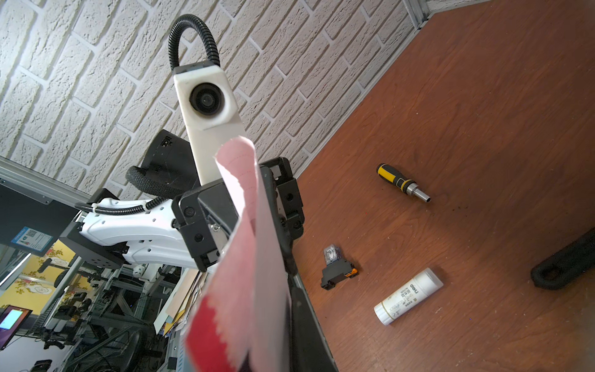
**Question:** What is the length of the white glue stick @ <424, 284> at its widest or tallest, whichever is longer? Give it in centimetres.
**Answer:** I'd say 9.7 cm.

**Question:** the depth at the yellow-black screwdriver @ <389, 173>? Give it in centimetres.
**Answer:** Around 40.4 cm.

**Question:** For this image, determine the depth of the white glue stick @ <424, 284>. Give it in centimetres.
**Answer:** Approximately 28.2 cm.

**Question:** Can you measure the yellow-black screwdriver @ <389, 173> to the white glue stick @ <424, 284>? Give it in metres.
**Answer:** Best guess: 0.190 m.

